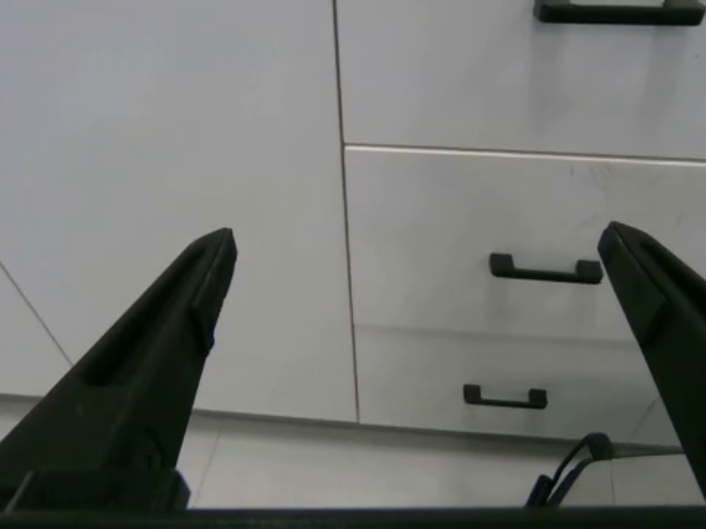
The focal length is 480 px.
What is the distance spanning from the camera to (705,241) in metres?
0.395

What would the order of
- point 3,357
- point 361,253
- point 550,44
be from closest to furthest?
point 550,44 → point 361,253 → point 3,357

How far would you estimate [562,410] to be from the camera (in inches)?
22.22

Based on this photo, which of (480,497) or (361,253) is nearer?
(361,253)

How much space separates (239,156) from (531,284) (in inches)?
11.20

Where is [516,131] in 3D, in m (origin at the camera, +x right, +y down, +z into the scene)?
(0.124, -0.100, 0.358)

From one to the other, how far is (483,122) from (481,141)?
0.015 meters

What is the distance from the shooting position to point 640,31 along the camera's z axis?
0.305 metres

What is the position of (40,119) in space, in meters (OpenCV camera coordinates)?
(-0.248, -0.115, 0.403)

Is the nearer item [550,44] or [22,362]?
[550,44]

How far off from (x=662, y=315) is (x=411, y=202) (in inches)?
12.40

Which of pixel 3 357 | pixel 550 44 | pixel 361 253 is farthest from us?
pixel 3 357

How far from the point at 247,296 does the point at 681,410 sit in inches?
17.35

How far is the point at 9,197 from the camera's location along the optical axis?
0.457m

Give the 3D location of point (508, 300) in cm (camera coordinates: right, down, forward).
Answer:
(15.1, 3.5, 46.2)

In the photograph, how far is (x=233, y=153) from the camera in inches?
15.73

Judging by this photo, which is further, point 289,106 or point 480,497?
point 480,497

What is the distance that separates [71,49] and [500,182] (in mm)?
334

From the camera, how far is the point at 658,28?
30.3 cm

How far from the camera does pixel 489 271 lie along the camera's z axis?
1.448 ft

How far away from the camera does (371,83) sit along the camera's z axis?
349 millimetres

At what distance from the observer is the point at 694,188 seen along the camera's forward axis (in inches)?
14.45

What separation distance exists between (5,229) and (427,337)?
42.3cm
